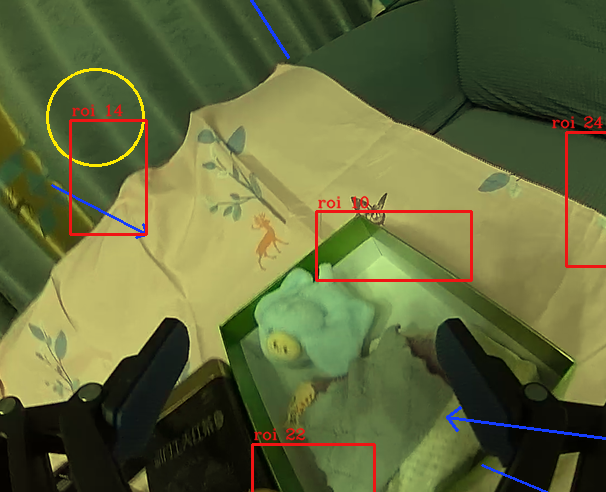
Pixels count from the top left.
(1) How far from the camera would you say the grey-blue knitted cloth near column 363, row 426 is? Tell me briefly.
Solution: Depth: 0.19 metres.
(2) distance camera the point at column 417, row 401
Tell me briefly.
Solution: Somewhere near 0.17 metres.
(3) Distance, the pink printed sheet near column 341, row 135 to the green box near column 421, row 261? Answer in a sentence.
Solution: That's roughly 0.29 metres.
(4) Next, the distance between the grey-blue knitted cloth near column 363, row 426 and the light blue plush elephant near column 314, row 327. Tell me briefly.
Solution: Around 0.11 metres, point to point.
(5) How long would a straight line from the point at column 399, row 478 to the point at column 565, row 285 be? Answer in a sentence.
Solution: The distance is about 0.23 metres.
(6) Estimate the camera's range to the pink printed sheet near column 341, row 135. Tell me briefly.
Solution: Looks like 0.50 metres.
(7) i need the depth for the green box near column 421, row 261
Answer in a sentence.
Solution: I'd estimate 0.28 metres.
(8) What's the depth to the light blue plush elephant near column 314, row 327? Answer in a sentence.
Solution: Its depth is about 0.29 metres.
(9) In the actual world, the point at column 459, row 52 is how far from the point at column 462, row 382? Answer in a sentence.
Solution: It's about 0.63 metres.
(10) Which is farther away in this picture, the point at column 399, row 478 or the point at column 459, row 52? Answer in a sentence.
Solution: The point at column 459, row 52 is further away.
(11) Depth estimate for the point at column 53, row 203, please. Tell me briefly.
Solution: Somewhere near 0.83 metres.
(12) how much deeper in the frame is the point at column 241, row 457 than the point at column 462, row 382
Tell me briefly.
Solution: 0.11 metres farther.
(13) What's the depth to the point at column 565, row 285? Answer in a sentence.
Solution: It's 0.25 metres away.
